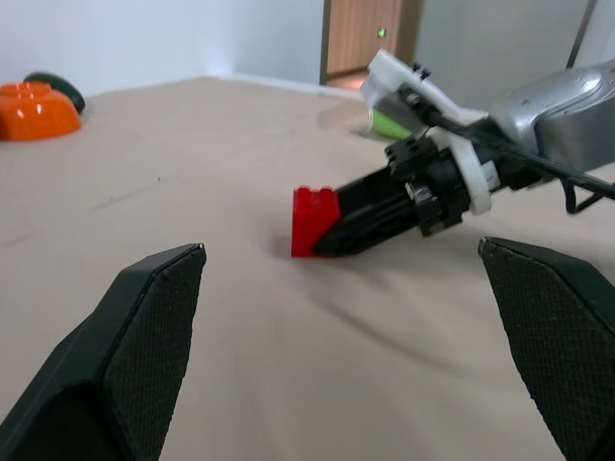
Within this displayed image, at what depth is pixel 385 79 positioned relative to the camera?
21.7 cm

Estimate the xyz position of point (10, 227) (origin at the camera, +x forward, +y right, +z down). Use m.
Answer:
(0.292, -0.220, -0.002)

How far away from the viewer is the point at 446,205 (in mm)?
231

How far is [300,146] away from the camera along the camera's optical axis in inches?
18.73

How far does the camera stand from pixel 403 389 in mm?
180

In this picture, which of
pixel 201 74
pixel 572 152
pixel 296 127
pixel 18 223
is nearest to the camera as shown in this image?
pixel 572 152

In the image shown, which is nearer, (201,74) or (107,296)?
(107,296)

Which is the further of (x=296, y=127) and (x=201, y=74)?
(x=201, y=74)

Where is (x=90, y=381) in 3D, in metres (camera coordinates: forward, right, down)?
(0.055, -0.030, 0.021)

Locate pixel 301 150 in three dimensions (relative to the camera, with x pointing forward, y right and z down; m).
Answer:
(0.465, -0.007, -0.094)

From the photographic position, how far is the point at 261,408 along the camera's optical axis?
16.7 cm

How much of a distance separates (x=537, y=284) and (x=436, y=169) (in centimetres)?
16.0

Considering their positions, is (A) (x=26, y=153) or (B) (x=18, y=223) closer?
(B) (x=18, y=223)

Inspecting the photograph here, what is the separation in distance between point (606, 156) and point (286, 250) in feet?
0.643

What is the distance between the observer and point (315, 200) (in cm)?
25.8

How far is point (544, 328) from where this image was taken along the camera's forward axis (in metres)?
0.076

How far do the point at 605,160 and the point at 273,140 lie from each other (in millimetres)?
350

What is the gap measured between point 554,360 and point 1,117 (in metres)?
0.559

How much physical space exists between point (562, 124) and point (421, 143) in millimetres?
74

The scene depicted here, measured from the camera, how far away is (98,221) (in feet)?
0.995

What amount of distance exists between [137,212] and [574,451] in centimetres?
31.3

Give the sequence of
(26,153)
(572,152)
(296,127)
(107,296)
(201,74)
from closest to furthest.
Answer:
(107,296) → (572,152) → (26,153) → (296,127) → (201,74)

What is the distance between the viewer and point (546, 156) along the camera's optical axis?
0.223 metres
